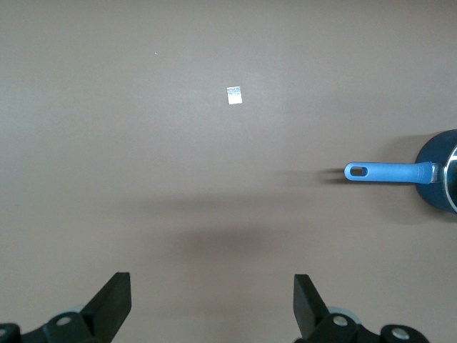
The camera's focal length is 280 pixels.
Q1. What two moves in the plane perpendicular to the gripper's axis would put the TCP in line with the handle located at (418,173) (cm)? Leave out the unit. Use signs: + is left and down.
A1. (-32.3, -3.8)

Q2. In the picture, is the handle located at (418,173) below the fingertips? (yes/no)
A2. No

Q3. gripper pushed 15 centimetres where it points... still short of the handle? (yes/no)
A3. Yes

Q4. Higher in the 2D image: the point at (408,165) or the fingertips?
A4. The point at (408,165)

